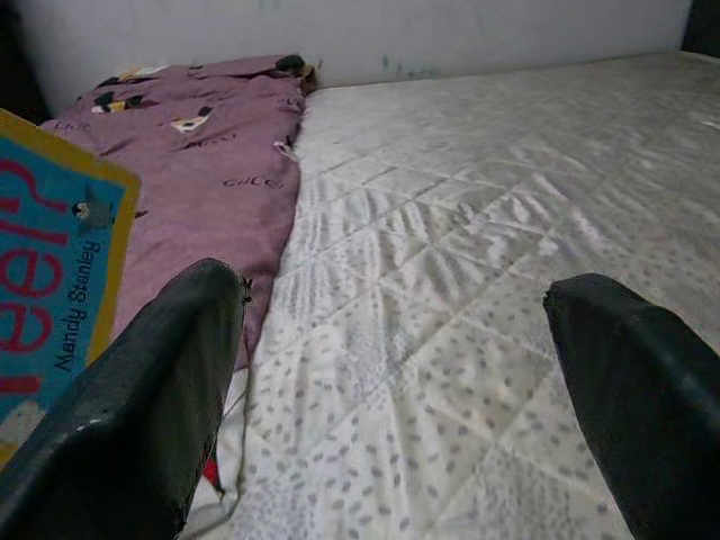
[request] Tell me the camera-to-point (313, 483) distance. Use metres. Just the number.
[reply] 0.310
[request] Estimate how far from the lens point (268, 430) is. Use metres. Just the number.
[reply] 0.348
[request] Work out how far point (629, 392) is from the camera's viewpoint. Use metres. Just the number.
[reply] 0.074
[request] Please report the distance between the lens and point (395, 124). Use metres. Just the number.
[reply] 0.964
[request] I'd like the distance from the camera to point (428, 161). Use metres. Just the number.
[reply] 0.776
